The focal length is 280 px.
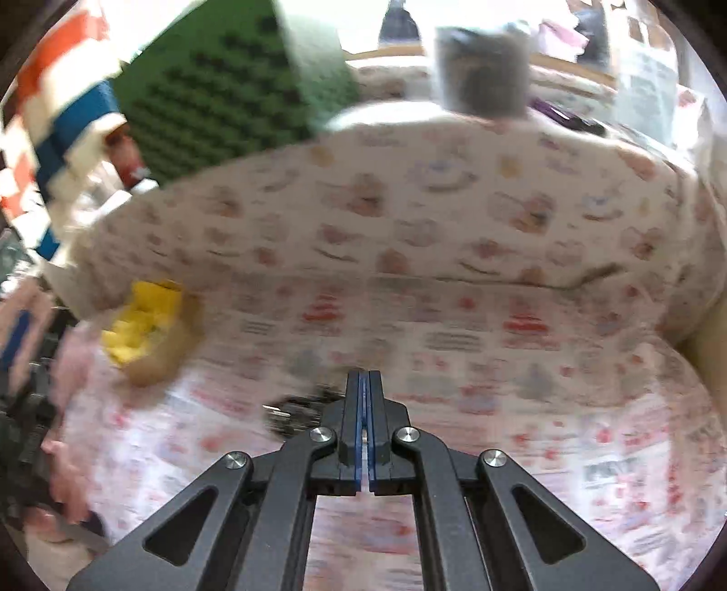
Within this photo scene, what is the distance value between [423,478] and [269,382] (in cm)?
17.2

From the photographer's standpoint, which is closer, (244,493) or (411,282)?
(244,493)

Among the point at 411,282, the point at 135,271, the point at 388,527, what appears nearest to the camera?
the point at 388,527

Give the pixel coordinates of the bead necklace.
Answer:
(299,409)

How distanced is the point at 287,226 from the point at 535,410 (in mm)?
248

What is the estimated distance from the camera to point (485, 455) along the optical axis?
0.211 feet

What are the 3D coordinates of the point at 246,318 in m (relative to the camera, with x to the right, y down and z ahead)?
(-0.115, 0.012, 0.259)

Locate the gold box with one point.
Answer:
(154,336)

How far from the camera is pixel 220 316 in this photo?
267mm

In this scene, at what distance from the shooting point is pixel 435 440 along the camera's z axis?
7.4cm

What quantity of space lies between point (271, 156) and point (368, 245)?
0.11m

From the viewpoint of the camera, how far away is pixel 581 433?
13.0 centimetres

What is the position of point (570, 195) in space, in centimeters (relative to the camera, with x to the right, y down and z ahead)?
(15.2, -8.2, 15.2)

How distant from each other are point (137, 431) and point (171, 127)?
26.3 cm

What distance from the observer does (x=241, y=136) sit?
0.15 metres

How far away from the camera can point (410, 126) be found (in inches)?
6.02

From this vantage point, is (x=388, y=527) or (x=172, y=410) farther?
(x=172, y=410)

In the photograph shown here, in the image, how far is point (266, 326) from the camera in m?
0.25

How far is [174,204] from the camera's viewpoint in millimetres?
236
